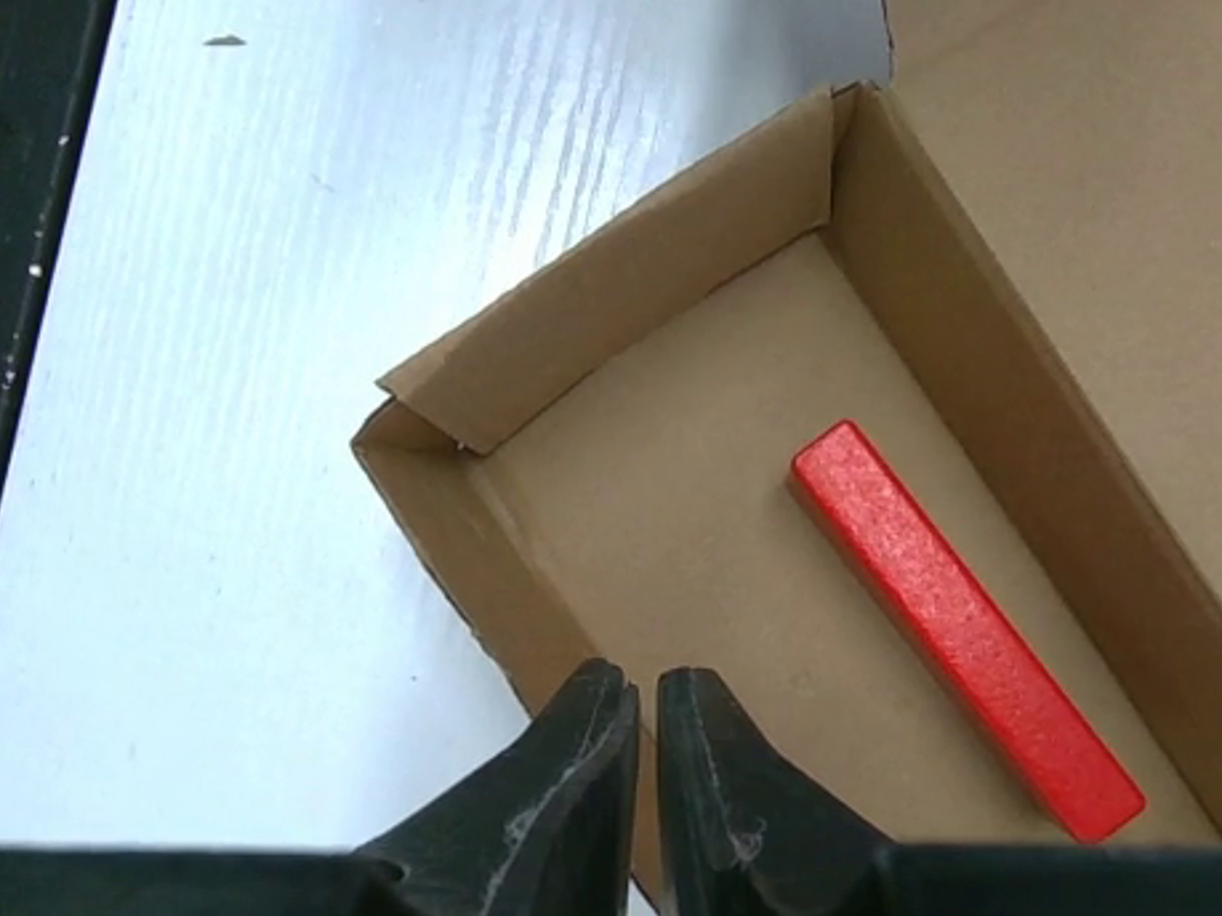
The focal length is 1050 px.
Should a rope on the red block seen at (x=845, y=485) be pulled leftwards to centre it in the frame?
Answer: Yes.
Which half of a mirrored copy of this photo contains the red block seen at (x=845, y=485), left or right?
Answer: Left.
